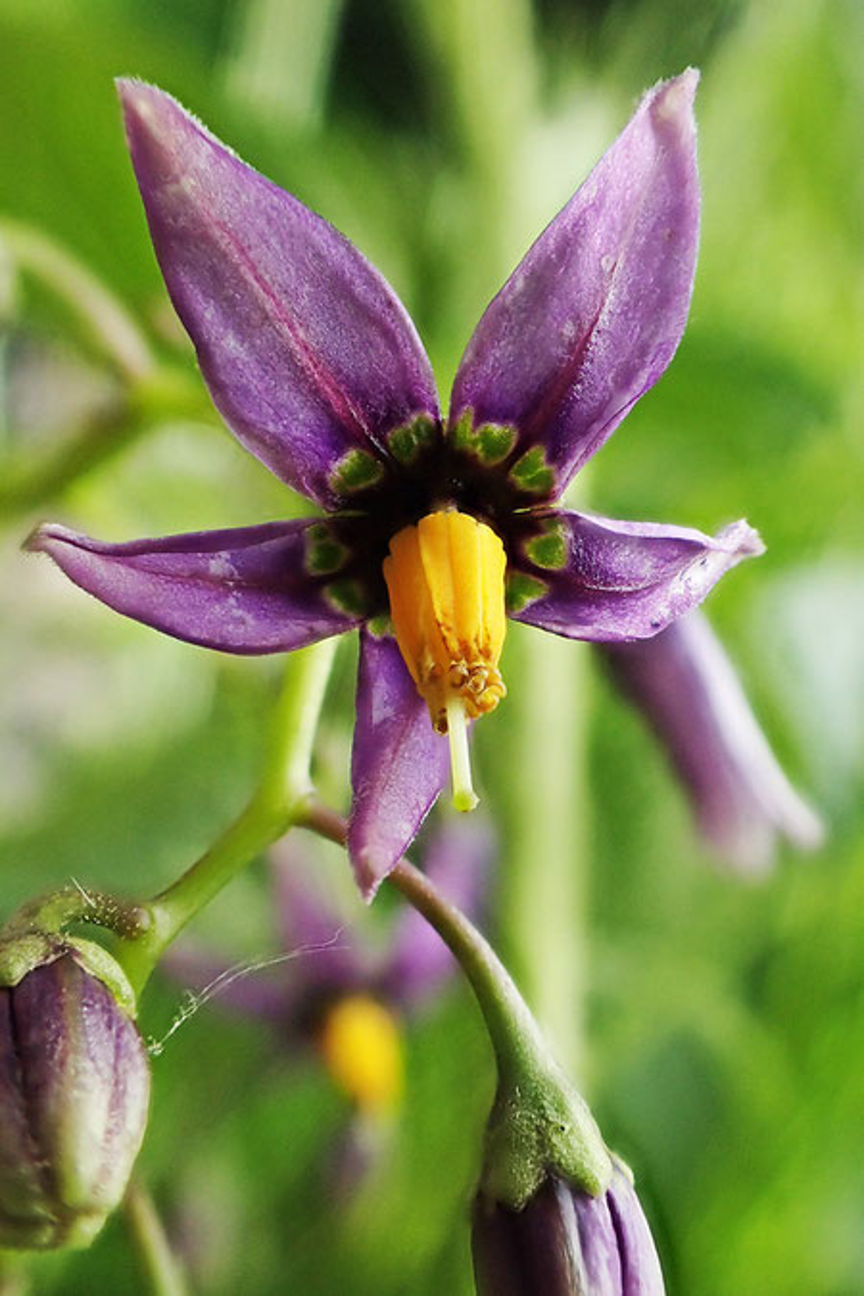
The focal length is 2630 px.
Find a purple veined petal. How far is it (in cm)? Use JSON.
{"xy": [594, 300], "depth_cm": 5.5}
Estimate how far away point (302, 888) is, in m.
0.086
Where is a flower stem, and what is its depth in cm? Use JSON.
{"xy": [517, 1047], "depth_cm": 5.9}
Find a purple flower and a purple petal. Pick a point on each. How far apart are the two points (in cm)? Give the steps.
Purple flower: pixel (406, 457), depth ≈ 6.0 cm
Purple petal: pixel (277, 308), depth ≈ 5.4 cm
Gap across the image ≈ 0.4 cm
Depth gap = 6.0 − 5.4 = 0.6 cm
Distance = √(gap across the image² + depth gap²) = √(0.4² + 0.6²) = 0.7 cm
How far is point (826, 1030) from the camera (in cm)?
8.9
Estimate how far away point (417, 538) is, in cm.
6.0
